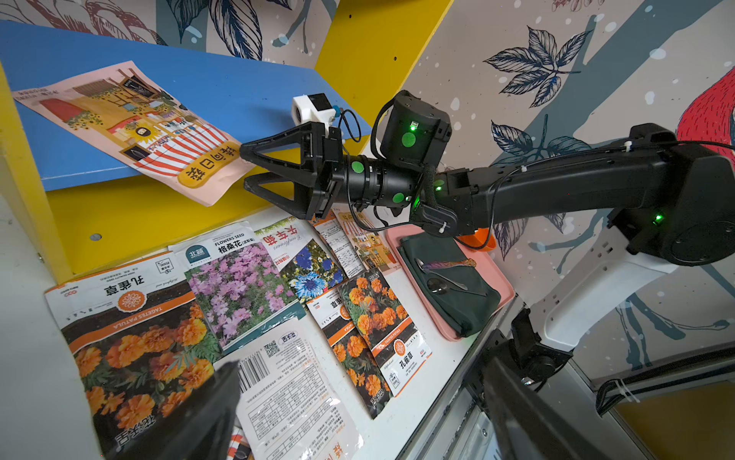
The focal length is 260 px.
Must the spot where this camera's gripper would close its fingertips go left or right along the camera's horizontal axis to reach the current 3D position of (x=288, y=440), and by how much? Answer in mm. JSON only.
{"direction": "left", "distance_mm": 82}

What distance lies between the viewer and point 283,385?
31.3 cm

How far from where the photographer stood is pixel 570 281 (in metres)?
0.38

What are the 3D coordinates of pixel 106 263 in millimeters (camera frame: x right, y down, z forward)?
(-290, 41, 292)

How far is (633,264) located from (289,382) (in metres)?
0.44

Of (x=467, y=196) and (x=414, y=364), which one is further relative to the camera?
(x=414, y=364)

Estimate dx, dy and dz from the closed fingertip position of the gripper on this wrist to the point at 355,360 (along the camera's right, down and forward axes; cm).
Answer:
(-1.1, 14.0, 29.1)

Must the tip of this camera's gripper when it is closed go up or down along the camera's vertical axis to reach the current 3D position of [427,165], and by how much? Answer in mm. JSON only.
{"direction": "up", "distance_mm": 113}

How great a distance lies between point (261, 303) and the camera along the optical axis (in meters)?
0.36

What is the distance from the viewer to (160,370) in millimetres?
266

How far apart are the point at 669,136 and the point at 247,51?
0.73m

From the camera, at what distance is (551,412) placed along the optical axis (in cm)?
6.9

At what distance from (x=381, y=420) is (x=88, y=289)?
37.7 centimetres

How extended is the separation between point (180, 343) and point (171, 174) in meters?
0.17

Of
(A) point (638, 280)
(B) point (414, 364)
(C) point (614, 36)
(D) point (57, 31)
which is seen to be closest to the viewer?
(D) point (57, 31)

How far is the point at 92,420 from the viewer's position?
0.742ft

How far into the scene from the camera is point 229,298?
0.34 m

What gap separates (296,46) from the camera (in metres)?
0.67

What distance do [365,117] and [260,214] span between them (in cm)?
29.8

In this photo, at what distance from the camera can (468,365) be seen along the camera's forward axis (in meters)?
0.50

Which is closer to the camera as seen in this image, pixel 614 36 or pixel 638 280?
pixel 638 280

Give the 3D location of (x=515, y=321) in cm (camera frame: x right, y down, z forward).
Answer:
(28.5, 16.9, 48.1)

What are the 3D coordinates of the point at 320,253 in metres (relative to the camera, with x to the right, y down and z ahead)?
(-0.078, 0.050, 0.472)

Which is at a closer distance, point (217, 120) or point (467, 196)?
point (467, 196)

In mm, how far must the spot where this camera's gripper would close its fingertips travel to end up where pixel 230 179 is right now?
240

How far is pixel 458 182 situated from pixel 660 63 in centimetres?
58.4

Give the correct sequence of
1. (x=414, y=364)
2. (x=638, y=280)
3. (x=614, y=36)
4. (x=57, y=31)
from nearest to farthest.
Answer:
1. (x=57, y=31)
2. (x=638, y=280)
3. (x=414, y=364)
4. (x=614, y=36)
